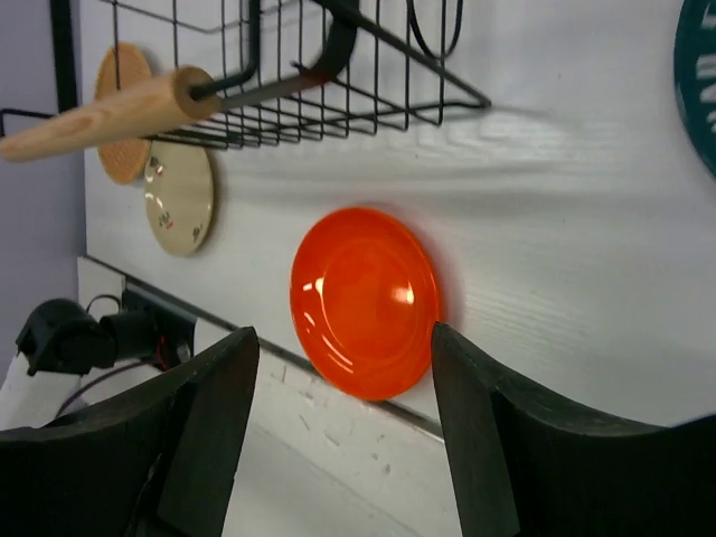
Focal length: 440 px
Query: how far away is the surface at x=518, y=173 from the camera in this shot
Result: The z-distance from the camera to the surface at x=518, y=173 is 266 mm.
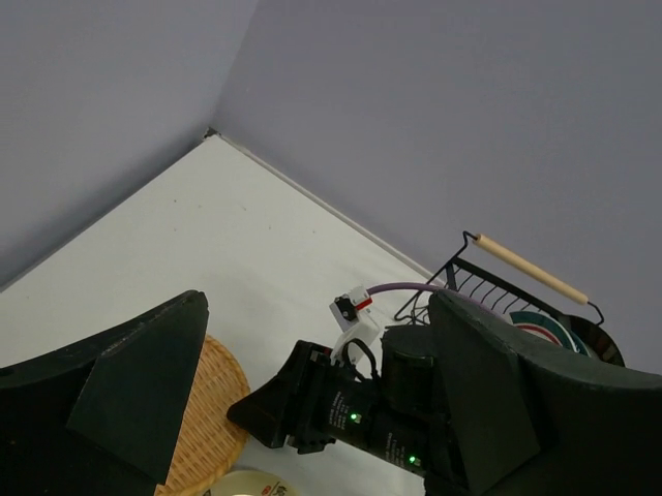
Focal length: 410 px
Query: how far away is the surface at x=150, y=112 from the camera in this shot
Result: The z-distance from the camera to the surface at x=150, y=112 is 522 mm.
